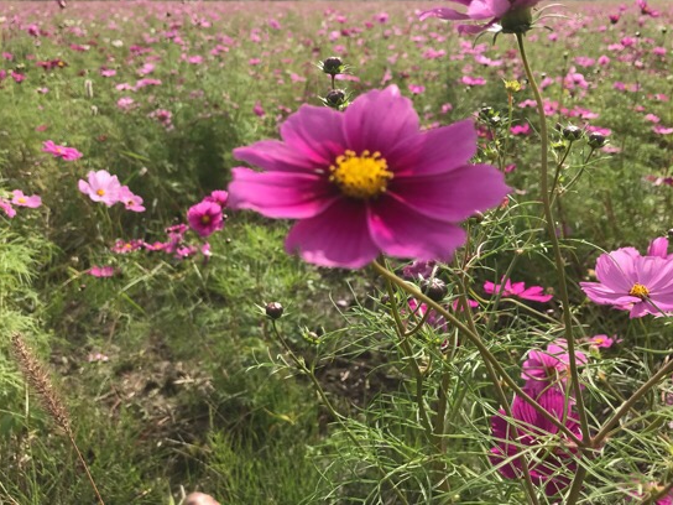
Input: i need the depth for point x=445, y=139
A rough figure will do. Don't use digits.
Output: twenty-four centimetres
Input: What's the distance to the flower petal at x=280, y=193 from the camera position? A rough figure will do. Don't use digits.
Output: twenty-four centimetres
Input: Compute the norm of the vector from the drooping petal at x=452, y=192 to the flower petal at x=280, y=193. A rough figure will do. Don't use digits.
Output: five centimetres
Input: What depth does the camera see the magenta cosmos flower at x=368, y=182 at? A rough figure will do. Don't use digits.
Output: twenty-five centimetres
